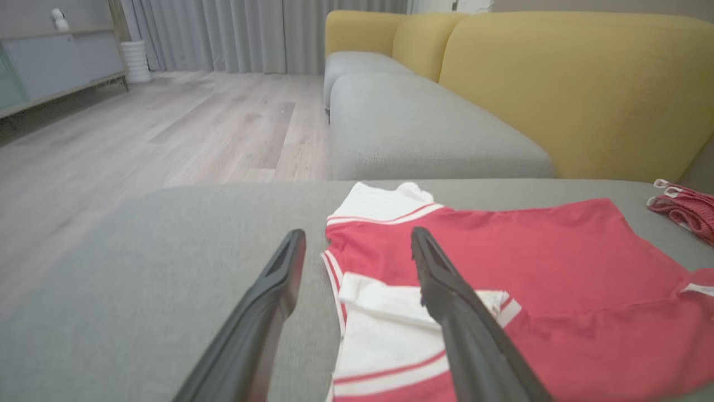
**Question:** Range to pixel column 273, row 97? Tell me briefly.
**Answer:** 2.41 meters or so.

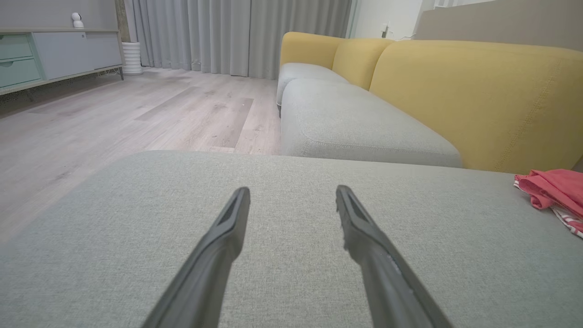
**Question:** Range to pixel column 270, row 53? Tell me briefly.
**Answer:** 3.47 meters or so.

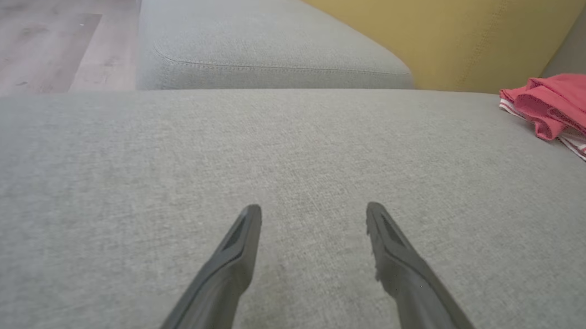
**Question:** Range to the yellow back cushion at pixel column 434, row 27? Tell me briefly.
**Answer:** 0.62 meters or so.

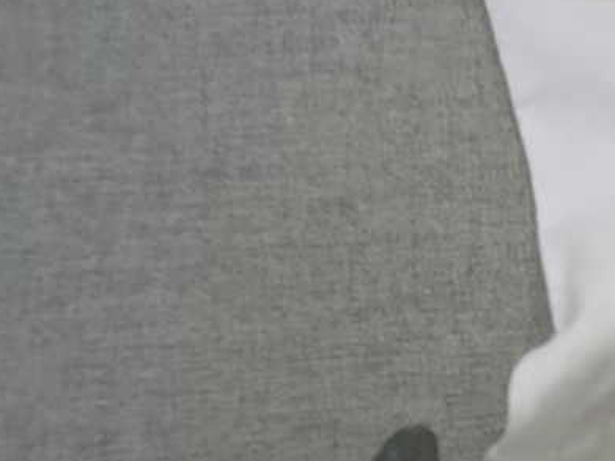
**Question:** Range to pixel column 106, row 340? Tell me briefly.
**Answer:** 0.13 meters or so.

